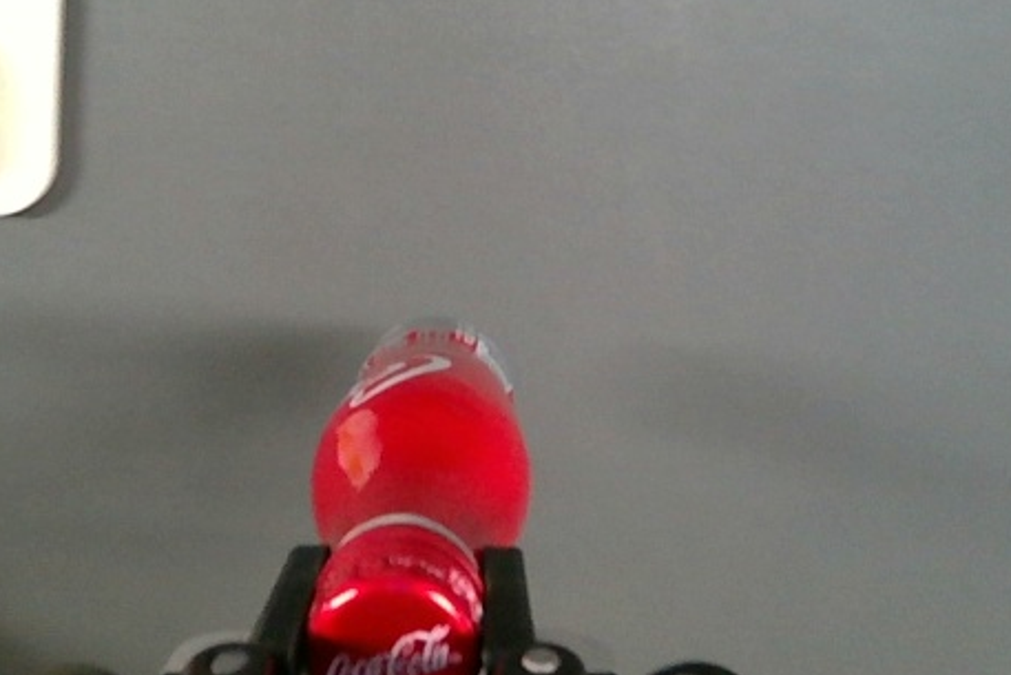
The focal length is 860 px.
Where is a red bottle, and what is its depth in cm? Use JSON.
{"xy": [421, 483], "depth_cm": 16.3}
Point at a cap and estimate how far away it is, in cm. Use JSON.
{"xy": [397, 611], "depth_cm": 12.1}
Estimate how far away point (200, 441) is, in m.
0.495
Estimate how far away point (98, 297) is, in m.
0.477
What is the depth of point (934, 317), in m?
0.477
